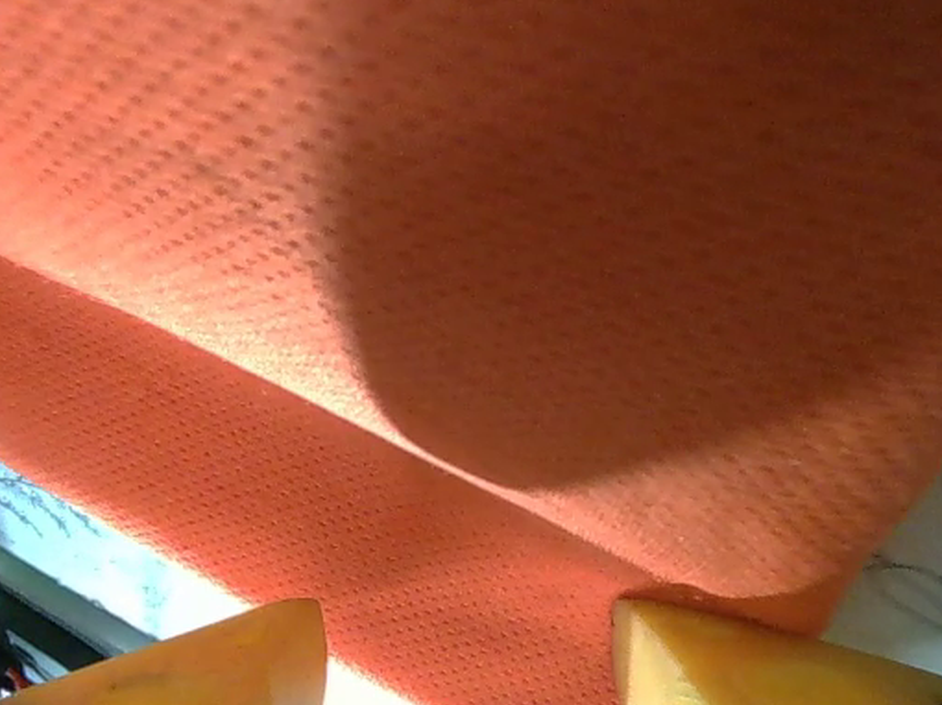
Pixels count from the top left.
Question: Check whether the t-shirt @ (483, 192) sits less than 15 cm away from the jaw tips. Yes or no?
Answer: Yes

